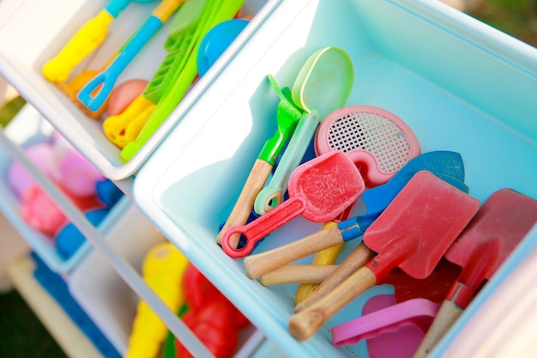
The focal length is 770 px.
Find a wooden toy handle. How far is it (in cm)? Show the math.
Location: (292, 251)
Endpoints: (246, 270), (340, 233)
Size in pixels = sqrt((340 - 246)^2 + (270 - 233)^2) = 101 px
Physical size: about 9.0 cm
Depth = focal length * physical size / size in pixels = 770 * 9.0 / 101 = 68.6 cm
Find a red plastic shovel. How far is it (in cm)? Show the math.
Location: (398, 245)
Endpoints: (293, 336), (461, 191)
Size in pixels = sqrt((461 - 293)^2 + (336 - 191)^2) = 222 px
Physical size: about 19.0 cm
Depth = focal length * physical size / size in pixels = 770 * 19.0 / 222 = 65.9 cm
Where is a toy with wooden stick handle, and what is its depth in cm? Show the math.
Location: (338, 231)
Endpoints: (249, 276), (455, 178)
Size in pixels = sqrt((455 - 249)^2 + (276 - 178)^2) = 228 px
Physical size: about 20.5 cm
Depth = focal length * physical size / size in pixels = 770 * 20.5 / 228 = 69.2 cm
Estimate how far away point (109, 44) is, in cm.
91.2
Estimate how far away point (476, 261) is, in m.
0.636
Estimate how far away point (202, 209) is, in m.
0.746
